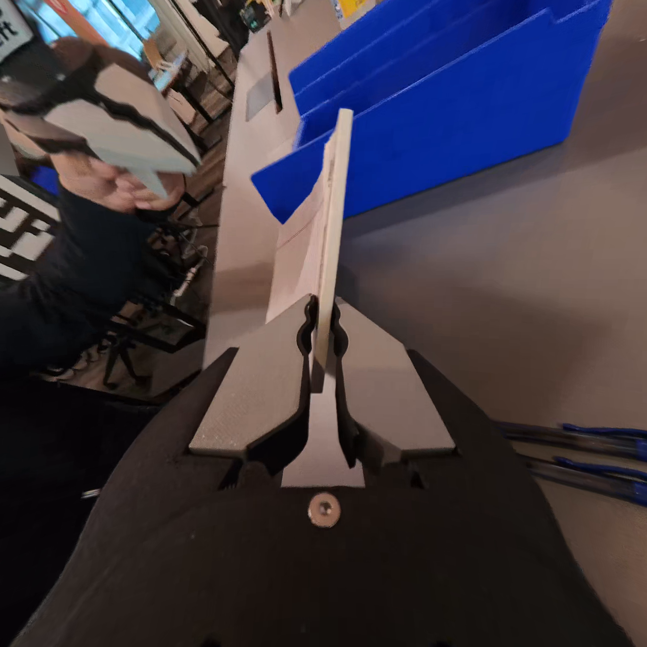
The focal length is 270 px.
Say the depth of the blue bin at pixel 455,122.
22.1 cm.

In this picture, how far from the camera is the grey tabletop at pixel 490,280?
21.0 cm.

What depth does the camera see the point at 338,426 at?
8.0 cm.

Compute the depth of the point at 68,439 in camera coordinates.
35.4 cm.

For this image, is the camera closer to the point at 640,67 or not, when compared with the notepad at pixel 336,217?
No.

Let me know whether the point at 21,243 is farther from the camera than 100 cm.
No.

